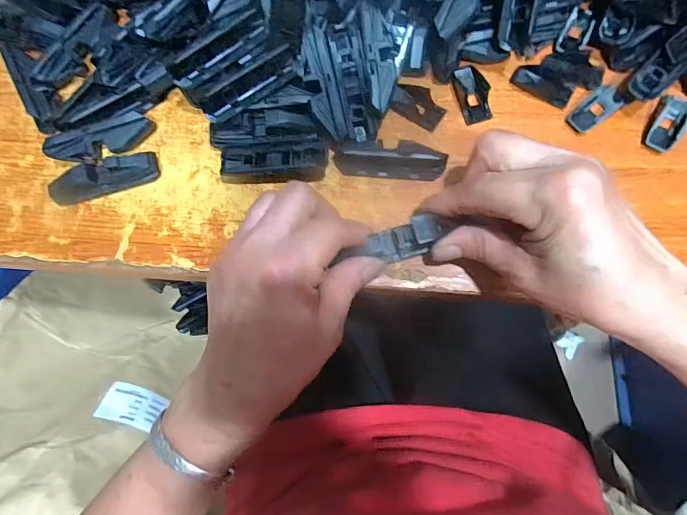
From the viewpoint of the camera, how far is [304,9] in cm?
27.6

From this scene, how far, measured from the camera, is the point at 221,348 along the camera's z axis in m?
0.21

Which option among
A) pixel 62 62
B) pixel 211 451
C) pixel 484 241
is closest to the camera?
pixel 211 451

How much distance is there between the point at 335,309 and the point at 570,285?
0.391ft

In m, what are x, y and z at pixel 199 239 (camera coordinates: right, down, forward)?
(-0.098, -0.012, 0.278)

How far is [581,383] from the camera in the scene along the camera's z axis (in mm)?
777

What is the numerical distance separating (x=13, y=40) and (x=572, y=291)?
0.42 m

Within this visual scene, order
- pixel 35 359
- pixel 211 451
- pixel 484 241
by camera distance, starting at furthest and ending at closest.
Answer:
pixel 35 359 → pixel 484 241 → pixel 211 451

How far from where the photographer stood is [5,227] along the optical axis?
0.945 ft

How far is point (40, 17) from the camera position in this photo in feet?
1.00

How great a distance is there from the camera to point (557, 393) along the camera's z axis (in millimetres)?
419

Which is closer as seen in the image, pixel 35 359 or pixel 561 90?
pixel 561 90

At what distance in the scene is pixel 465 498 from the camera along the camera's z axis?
278 millimetres

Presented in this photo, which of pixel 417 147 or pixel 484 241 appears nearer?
pixel 484 241

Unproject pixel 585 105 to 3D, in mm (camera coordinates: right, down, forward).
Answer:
(167, -105, 283)

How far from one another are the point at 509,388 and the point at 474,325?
0.07 m

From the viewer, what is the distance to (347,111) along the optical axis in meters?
0.27

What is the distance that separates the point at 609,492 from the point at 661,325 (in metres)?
0.51

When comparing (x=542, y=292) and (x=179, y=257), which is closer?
(x=542, y=292)

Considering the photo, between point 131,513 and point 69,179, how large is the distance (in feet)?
0.69

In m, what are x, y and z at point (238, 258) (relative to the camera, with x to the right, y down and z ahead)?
(-0.052, 0.001, 0.205)

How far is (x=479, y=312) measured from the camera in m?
0.45

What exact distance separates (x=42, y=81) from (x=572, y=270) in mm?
366
